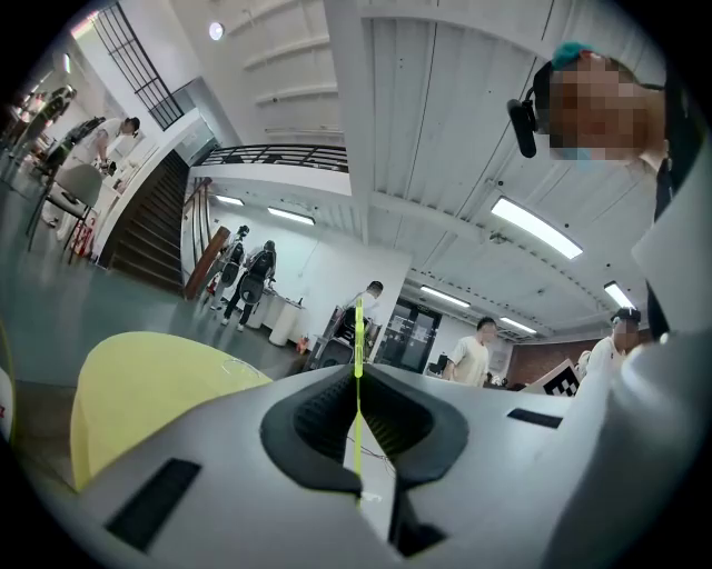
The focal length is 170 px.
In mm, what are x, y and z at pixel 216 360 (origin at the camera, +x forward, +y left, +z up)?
(483, 513, -286)

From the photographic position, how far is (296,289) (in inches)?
123.23

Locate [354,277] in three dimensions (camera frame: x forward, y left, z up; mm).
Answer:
(3116, 20, 118)

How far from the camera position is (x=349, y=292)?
3.034 metres

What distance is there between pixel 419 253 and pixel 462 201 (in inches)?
57.37

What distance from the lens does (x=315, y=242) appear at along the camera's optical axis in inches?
134.26

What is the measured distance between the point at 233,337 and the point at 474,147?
332.6 centimetres

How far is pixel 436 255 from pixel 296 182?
2680 mm

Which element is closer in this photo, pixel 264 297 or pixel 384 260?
pixel 264 297

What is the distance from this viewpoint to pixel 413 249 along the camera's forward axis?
119.90 inches

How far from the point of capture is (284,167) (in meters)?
2.479

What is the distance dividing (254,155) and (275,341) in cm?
416.5

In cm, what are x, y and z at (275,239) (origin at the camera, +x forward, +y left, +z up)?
(353.3, 181.3, 100.3)

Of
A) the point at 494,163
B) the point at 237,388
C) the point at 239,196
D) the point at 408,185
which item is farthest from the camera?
the point at 239,196

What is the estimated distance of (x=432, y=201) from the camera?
74.69 inches

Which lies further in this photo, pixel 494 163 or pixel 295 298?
pixel 295 298

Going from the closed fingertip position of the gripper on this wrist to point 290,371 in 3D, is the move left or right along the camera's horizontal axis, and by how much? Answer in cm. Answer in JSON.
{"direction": "left", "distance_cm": 87.4}

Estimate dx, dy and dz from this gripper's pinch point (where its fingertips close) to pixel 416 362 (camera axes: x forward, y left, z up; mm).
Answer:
(3787, -1547, -1968)

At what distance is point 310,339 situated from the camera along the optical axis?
2.846 m

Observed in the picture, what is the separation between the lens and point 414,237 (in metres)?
2.705

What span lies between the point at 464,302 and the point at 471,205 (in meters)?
2.249

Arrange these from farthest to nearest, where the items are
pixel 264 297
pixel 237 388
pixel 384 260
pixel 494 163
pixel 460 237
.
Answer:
pixel 384 260 → pixel 264 297 → pixel 460 237 → pixel 494 163 → pixel 237 388

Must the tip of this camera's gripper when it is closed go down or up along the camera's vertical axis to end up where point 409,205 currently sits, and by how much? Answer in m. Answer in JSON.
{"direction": "up", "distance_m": 1.087}

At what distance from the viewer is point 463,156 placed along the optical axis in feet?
3.948

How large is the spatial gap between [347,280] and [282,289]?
4.316ft

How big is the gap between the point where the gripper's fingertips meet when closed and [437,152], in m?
1.961

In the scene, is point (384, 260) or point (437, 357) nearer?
point (384, 260)
